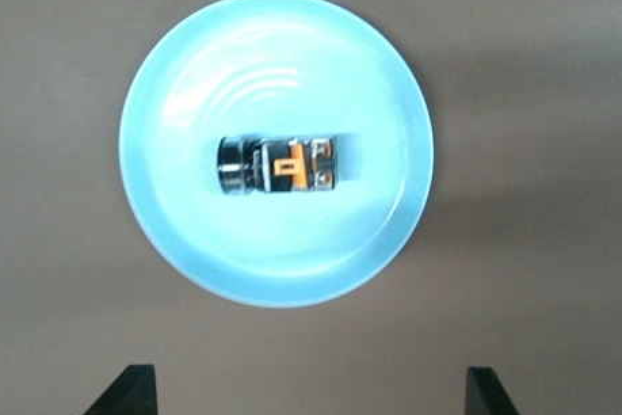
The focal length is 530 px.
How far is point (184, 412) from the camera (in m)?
0.364
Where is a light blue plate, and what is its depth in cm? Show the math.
Pixel: (263, 63)
Edge pixels: (135, 78), (418, 220)
Span in the image = √((418 − 135)² + (220 − 78)²) = 317 px
Real span ≈ 18.5 cm
Depth = focal length × real span ÷ span in the image = 530 × 18.5 ÷ 317 = 30.9 cm
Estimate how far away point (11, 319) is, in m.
0.354
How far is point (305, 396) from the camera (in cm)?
35.9
